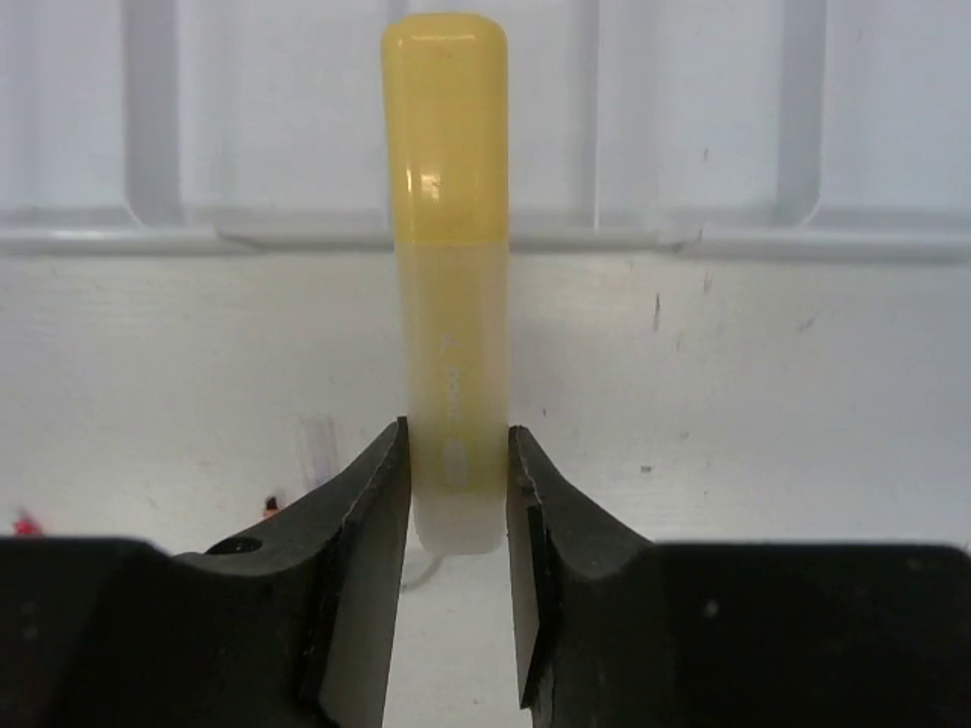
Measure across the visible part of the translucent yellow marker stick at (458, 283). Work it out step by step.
Physical size ≈ 2.3 cm
Opposite edges: (401, 285), (506, 282)
Size in the image = √((506 − 401)² + (285 − 282)²) = 105 px
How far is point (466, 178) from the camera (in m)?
0.124
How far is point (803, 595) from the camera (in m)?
0.032
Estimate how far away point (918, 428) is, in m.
0.257
